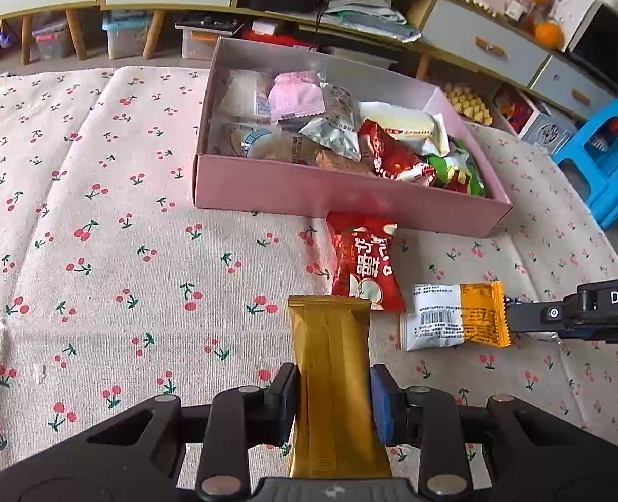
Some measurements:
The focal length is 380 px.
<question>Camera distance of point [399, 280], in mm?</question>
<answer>I'd estimate 258 mm.</answer>
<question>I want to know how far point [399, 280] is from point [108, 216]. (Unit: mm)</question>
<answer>~202 mm</answer>
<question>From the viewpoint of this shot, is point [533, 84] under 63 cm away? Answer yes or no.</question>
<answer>no</answer>
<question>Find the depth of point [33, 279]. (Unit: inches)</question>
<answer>Somewhere near 7.3 in.</answer>
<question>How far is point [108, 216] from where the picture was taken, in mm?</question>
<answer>I'd estimate 227 mm.</answer>
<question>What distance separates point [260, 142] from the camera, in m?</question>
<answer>0.256 m or so.</answer>
